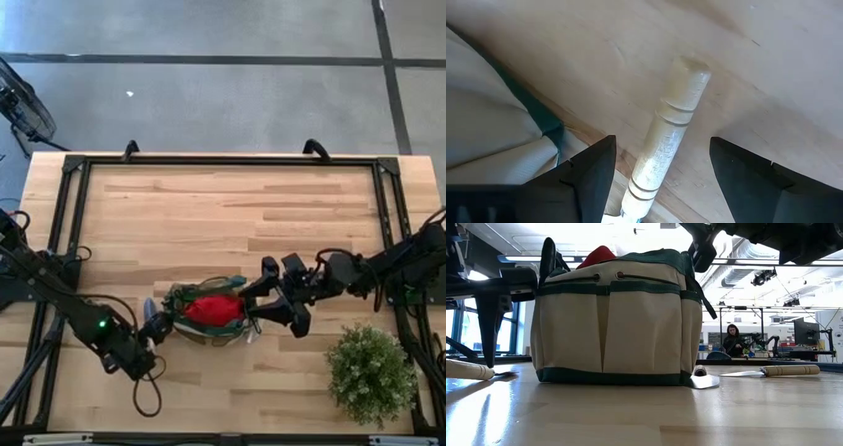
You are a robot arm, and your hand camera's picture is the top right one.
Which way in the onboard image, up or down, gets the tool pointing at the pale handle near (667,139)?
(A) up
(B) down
(A)

